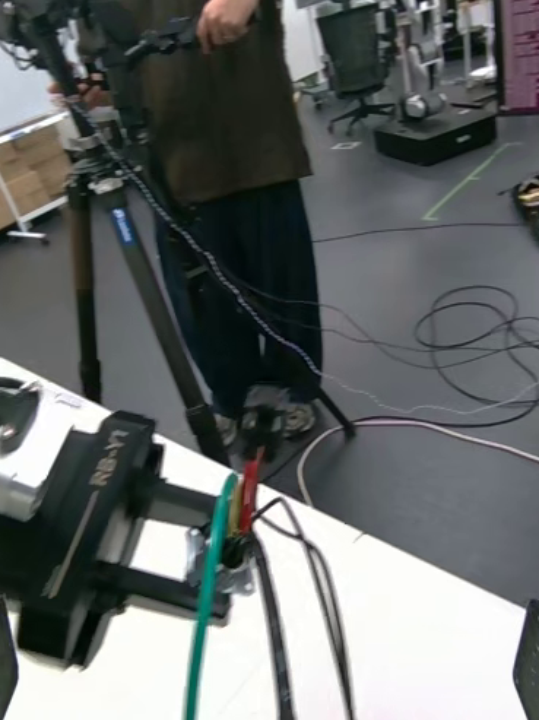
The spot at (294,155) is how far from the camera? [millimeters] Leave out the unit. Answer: 1312
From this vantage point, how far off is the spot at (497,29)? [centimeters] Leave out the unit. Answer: 147.8
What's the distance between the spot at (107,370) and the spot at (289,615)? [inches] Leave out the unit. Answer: 87.4
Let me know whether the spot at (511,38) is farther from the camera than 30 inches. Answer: yes
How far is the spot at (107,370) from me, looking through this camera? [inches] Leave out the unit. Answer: 102.2
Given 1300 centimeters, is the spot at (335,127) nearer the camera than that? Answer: yes
